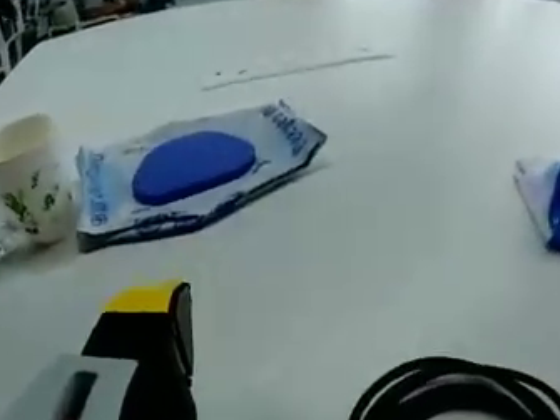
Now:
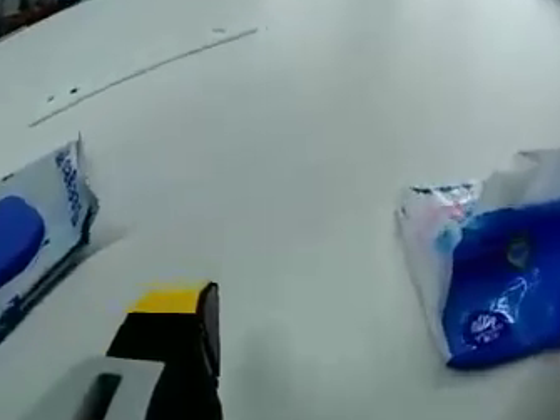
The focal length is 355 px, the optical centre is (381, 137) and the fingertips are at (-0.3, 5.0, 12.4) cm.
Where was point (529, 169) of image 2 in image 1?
out of view
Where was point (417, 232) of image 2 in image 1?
[528, 180]
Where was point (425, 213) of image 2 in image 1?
[532, 173]
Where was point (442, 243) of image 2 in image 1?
[549, 175]
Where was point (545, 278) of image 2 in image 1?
out of view
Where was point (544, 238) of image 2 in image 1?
out of view
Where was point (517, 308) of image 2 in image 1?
out of view
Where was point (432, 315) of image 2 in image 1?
[538, 219]
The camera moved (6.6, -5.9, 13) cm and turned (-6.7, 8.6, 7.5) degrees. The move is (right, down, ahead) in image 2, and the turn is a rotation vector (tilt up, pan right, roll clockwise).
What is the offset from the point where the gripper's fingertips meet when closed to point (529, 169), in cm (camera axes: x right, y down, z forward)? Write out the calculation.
Match in image 1: out of view, so can't triangulate
Estimated depth: about 14.4 cm
Right of the camera: about 6.4 cm
Down from the camera: about 1.4 cm
From the fingertips = (right, down, depth) - fingertips = (6.4, 1.4, 14.4) - (-0.3, 5.0, 12.4) = (6.7, -3.6, 2.0) cm
Between the fingers? no
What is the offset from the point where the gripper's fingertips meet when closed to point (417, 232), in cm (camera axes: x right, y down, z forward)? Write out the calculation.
Match in image 1: (528, 180)
Lens distortion: small
Without the rotation = (528, 180) rotated by (6.7, -8.6, -7.5) degrees = (470, 122)
Disparity in y = 122 - 232 = -110 px
Pixels from centre = 122 - 137 = -15 px
Depth = (focal length * move down - pixels from centre * move ahead) / disparity = (355 * (-5.9) - (-15) * 13) / (-110) = (-2094.5 - (-195)) / (-110) = -1899.5 / (-110) = 17.3 cm
Right of the camera = (x - centre x) * depth / focal length = (417 - 381) * 17.3 / 355 = 1.8 cm
Down from the camera = (y - centre y) * depth / focal length = (232 - 137) * 17.3 / 355 = 4.6 cm
From the fingertips = (right, down, depth) - fingertips = (1.8, 4.6, 17.3) - (-0.3, 5.0, 12.4) = (2.1, -0.4, 4.9) cm
Between the fingers? no
